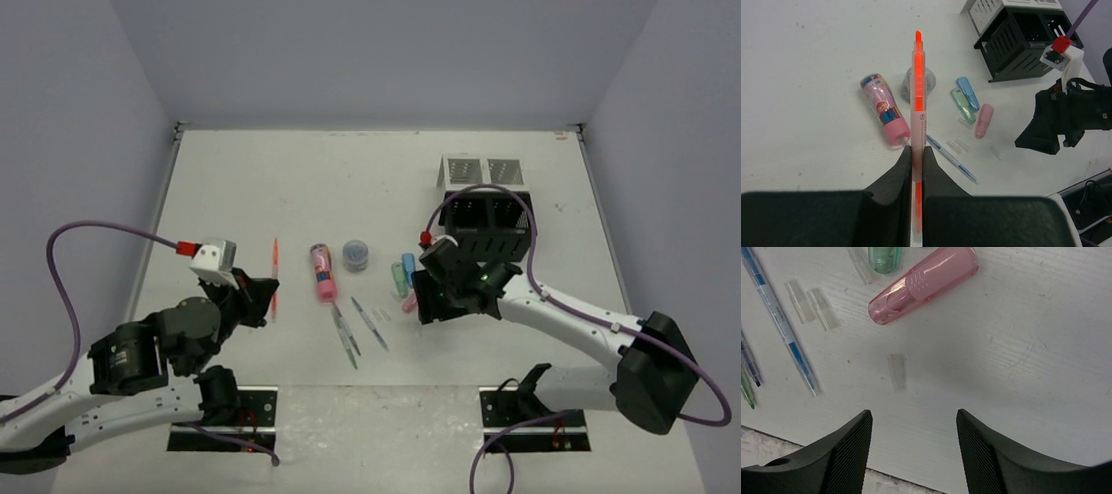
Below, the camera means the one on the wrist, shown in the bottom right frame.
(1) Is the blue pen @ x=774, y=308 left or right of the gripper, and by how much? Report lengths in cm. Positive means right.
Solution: -11.7
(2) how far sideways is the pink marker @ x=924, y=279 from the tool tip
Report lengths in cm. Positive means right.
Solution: 0.7
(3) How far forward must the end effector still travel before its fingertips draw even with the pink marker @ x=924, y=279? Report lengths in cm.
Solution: 7.8
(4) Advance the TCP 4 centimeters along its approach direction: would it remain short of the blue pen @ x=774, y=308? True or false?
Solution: True.
